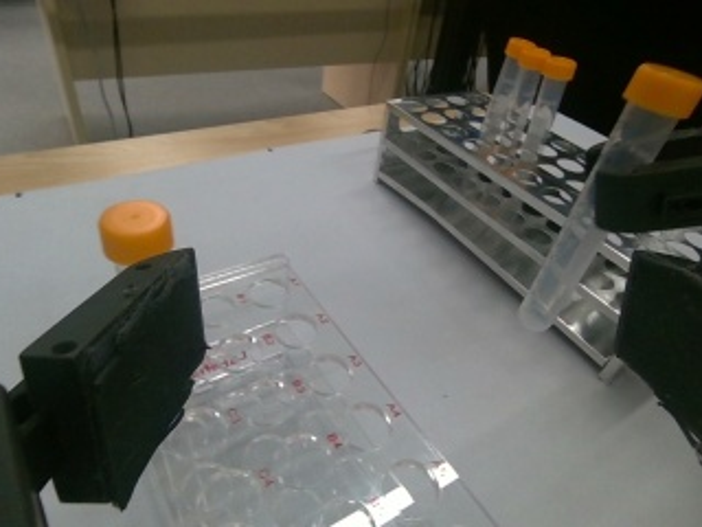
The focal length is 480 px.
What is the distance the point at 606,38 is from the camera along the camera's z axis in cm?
111.1

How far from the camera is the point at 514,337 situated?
29.7 cm

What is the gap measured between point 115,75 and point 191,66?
0.22 metres

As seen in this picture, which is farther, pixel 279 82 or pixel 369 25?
pixel 279 82

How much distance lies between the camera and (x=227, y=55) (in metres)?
1.48

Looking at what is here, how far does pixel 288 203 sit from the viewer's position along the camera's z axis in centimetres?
37.9

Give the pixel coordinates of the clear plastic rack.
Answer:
(312, 418)

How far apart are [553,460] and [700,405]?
18.1 centimetres

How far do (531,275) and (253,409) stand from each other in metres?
0.21

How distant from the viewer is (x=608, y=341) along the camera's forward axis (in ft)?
0.89

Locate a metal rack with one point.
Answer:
(466,165)

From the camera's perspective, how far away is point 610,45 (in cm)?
110.7

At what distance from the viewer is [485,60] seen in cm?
150.0

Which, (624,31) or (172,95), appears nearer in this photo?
(624,31)

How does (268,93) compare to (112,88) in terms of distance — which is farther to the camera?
(268,93)

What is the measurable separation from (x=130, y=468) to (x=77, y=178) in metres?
0.40

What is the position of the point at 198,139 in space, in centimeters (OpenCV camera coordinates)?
(-15.4, -12.5, 48.3)

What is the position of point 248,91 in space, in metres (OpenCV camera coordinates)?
(-0.489, -0.829, 2.298)

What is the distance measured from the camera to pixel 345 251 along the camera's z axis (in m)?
0.34
